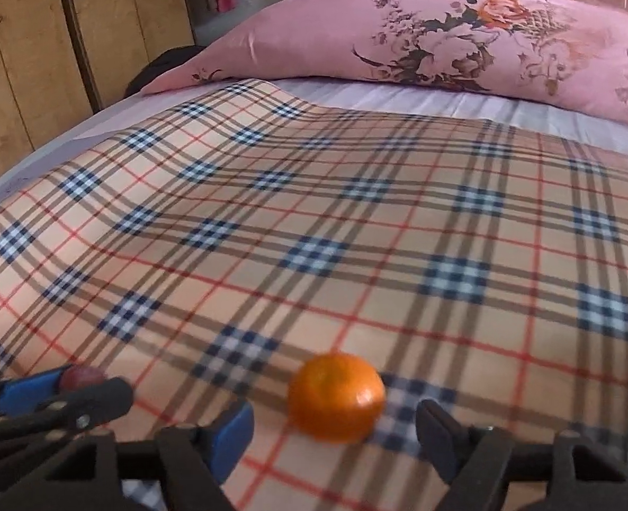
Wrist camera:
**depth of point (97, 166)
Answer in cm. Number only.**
39.9

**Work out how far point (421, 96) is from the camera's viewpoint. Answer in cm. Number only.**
60.6

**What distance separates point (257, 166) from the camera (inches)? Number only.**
16.9

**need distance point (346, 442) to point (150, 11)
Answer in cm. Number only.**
231.0

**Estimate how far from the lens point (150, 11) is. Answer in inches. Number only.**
67.8

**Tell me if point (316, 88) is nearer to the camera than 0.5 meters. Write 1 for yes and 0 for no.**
0

